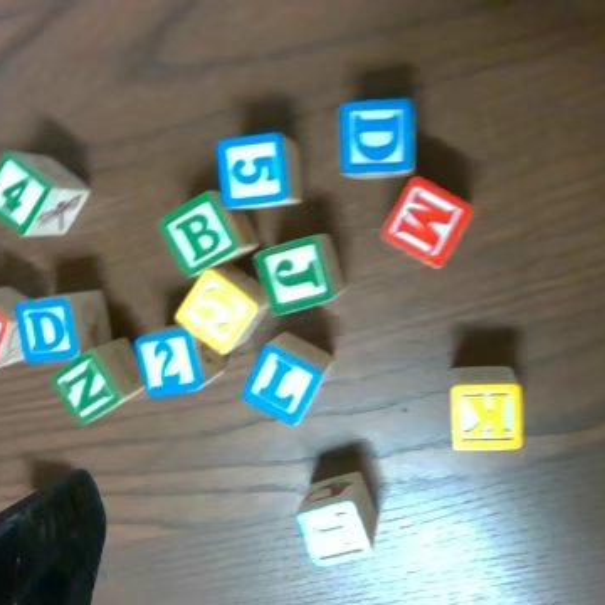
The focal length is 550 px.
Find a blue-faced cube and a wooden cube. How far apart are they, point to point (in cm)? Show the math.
Blue-faced cube: pixel (375, 120), depth ≈ 23.1 cm
Wooden cube: pixel (338, 513), depth ≈ 25.8 cm
Difference across the image ≈ 17.8 cm
Depth difference = 25.8 - 23.1 = 2.7 cm
Distance = √(difference across the image² + depth difference²) = √(17.8² + 2.7²) = 18.0 cm
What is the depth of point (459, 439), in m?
0.24
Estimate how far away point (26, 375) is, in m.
0.31
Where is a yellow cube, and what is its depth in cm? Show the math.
Pixel: (222, 310)
Edges: (202, 340), (245, 276)
Size in the image = √((245 - 202)² + (340 - 276)²) = 77 px
Physical size ≈ 3.6 cm
Depth = focal length · physical size / size in the image = 550 · 3.6 / 77 = 25.7 cm
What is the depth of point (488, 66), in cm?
25.0
